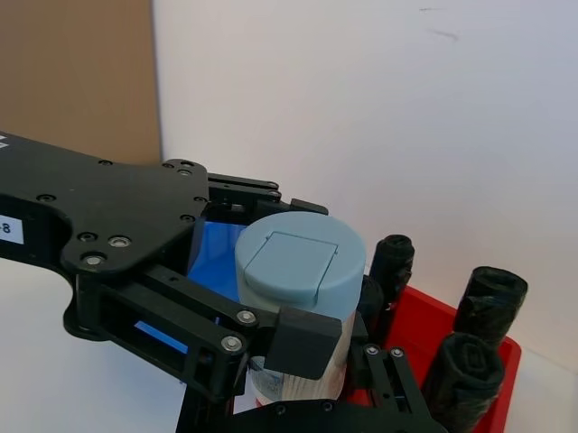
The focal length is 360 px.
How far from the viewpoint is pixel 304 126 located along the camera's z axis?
0.578 metres

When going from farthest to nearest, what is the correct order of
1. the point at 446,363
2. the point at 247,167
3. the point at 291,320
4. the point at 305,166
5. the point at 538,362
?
the point at 247,167 > the point at 305,166 > the point at 538,362 > the point at 446,363 > the point at 291,320

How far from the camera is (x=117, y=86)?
2.341 ft

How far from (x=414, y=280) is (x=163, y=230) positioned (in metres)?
0.502

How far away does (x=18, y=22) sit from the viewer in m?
0.554

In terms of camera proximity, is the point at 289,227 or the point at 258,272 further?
the point at 289,227

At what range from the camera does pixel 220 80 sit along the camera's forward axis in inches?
26.12

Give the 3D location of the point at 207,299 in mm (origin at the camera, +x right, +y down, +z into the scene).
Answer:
(-22, 23, 97)

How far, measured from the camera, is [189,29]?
26.35 inches

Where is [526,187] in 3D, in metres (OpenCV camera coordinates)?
(0.278, -0.035, 0.410)

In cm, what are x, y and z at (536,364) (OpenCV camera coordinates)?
(31.7, 18.9, 45.0)

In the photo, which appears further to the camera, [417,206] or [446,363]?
[417,206]

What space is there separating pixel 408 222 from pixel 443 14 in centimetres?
26.6

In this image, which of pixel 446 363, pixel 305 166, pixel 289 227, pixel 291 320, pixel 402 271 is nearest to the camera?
pixel 291 320

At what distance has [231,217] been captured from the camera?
17.2 cm

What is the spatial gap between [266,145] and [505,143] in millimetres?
375

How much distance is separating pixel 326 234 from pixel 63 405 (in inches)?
14.13

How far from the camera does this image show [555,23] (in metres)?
0.350

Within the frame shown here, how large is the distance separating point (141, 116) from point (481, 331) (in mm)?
752

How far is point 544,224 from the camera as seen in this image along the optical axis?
0.410m

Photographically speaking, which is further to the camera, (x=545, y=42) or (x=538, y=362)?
(x=538, y=362)

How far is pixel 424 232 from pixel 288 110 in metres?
0.289

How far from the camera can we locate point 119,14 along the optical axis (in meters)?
0.663
